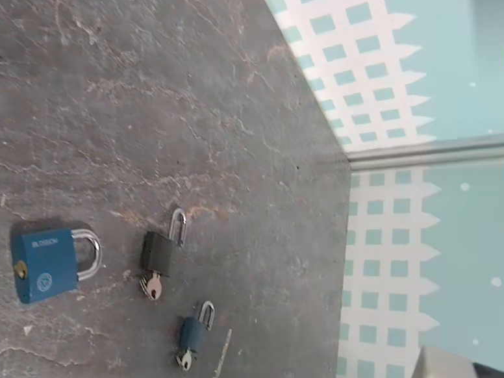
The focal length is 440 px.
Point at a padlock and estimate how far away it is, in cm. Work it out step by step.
Location: (46, 258)
Edges: (53, 230), (62, 293)
Span in the image = √((62 − 53)² + (293 − 230)²) = 64 px
Real span ≈ 3.6 cm
Depth = focal length × real span / span in the image = 440 × 3.6 / 64 = 24.8 cm
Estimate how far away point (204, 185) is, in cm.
42.6
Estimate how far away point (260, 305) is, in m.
0.524
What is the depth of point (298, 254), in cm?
63.0
